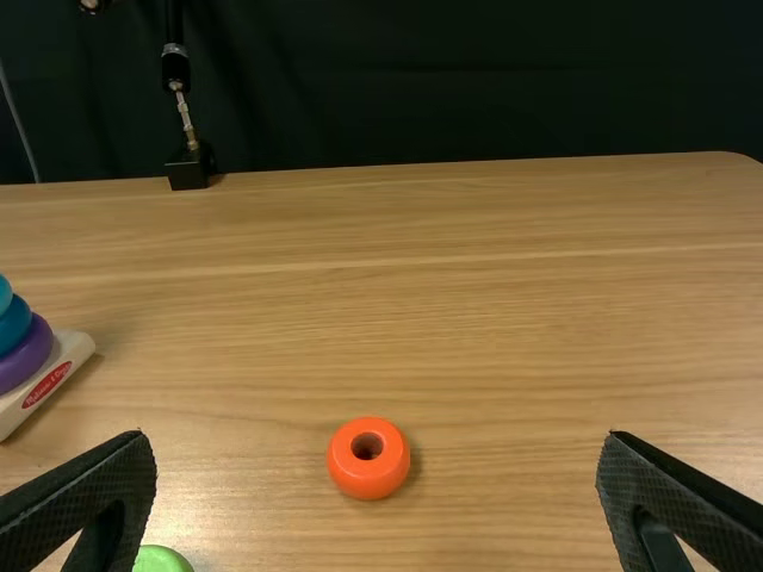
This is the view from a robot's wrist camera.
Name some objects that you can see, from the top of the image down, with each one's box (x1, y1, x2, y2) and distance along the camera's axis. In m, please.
- ring stacking toy: [0, 275, 94, 442], 0.293 m
- orange ring: [327, 417, 410, 499], 0.251 m

